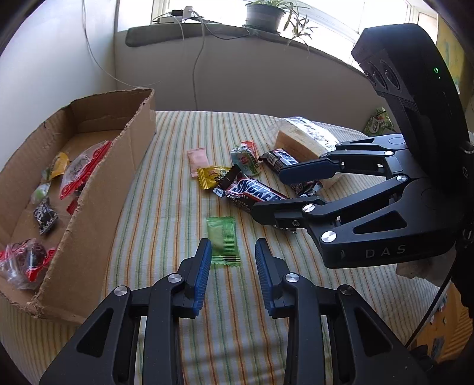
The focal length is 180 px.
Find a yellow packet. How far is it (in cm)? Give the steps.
Location: (209, 175)
Edges: (198, 179), (225, 174)
Size in the image = √((225 − 198)² + (179 − 174)²) = 27 px
True size ≈ 2.7 cm
Depth = focal length × true size / size in the image = 180 × 2.7 / 27 = 18.0 cm
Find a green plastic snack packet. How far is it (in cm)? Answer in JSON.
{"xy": [221, 229], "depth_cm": 14.6}
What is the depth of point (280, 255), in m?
0.140
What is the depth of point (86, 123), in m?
0.201
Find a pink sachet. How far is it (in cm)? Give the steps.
Location: (198, 158)
Edges: (189, 164), (208, 160)
Size in the image = √((208 − 189)² + (164 − 160)²) = 19 px
True size ≈ 2.1 cm
Depth = focal length × true size / size in the image = 180 × 2.1 / 19 = 19.9 cm
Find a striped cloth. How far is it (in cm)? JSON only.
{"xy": [233, 344], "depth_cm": 8.9}
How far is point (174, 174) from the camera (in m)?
0.182
